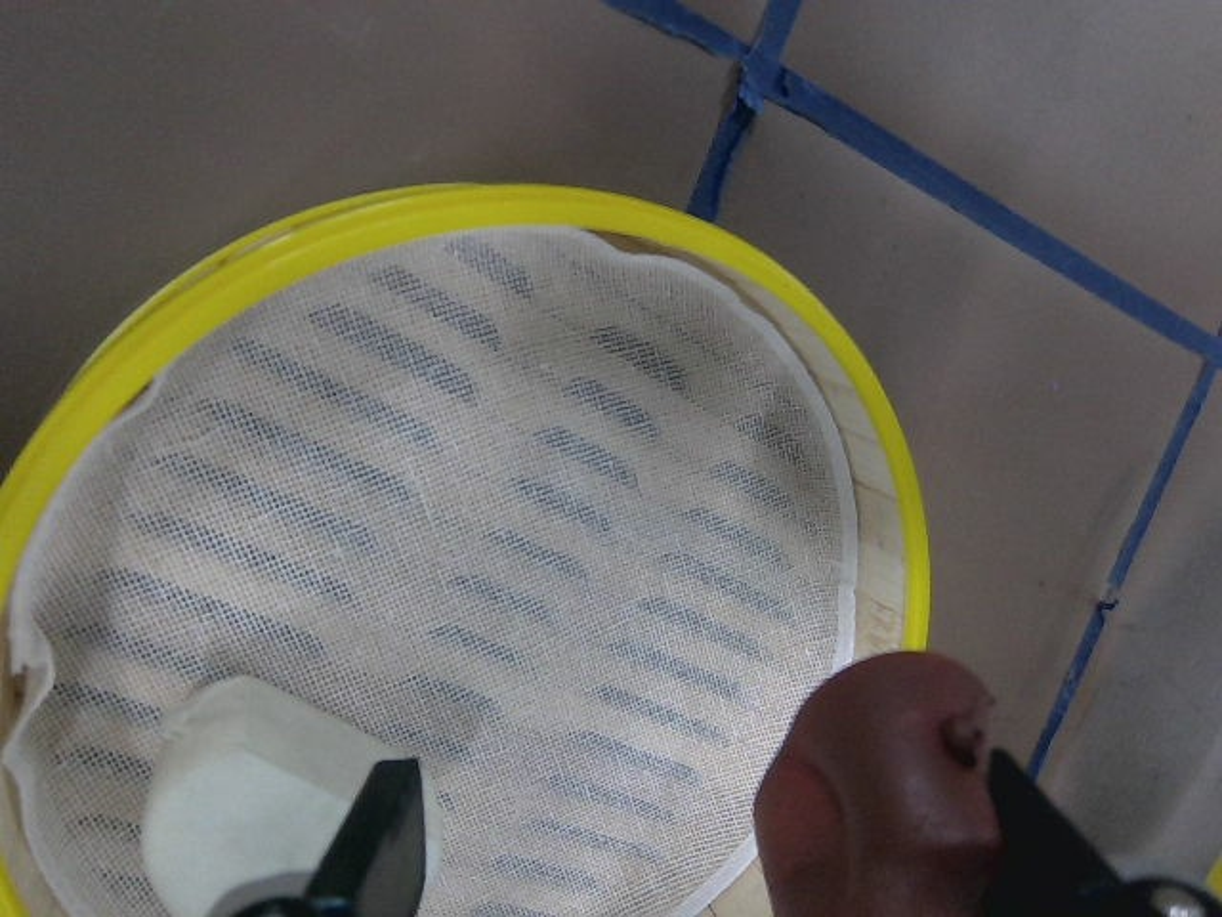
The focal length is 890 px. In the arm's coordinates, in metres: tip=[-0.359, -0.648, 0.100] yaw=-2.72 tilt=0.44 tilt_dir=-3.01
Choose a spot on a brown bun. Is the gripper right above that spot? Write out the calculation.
Brown bun: at (879, 784)
Spot straight below the gripper: (538, 617)
Gap right in the image ≈ 0.021 m
Gap up in the image ≈ 0.009 m (measured in the arm's xy plane; from this camera angle, the point appears below the landing spot)
Image right, in the arm's axes = (cos(yaw), sin(yaw)) = (cos(-2.72), sin(-2.72)) = (-0.912, -0.409)
Image up, in the arm's axes = (-sin(yaw), cos(yaw)) = (0.409, -0.912)
Move = gap right × image right + gap up × image up = 0.021 × (-0.912, -0.409) + 0.009 × (0.409, -0.912) = (-0.015, -0.017) m
Goal = tip + move = (-0.359, -0.648) + (-0.015, -0.017) = (-0.374, -0.665) m
Length of the move = √((-0.015)² + (-0.017)²) = 0.023 m
Lined up (within 0.02 m)? 0.023 ≥ 0.02, so no
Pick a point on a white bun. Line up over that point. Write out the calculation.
White bun: at (251, 803)
Spot straight below the gripper: (538, 617)
Gap right in the image ≈ -0.074 m
Gap up in the image ≈ -0.030 m
Image right, in the arm's axes = (cos(yaw), sin(yaw)) = (cos(-2.72), sin(-2.72)) = (-0.912, -0.409)
Image up, in the arm's axes = (-sin(yaw), cos(yaw)) = (0.409, -0.912)
Move = gap right × image right + gap up × image up = -0.074 × (-0.912, -0.409) + (-0.030) × (0.409, -0.912) = (0.055, 0.058) m
Goal = tip + move = (-0.359, -0.648) + (0.055, 0.058) = (-0.304, -0.590) m
Length of the move = √(0.055² + 0.058²) = 0.080 m
Lined up already (within 0.02 m)? 0.080 ≥ 0.02, so no
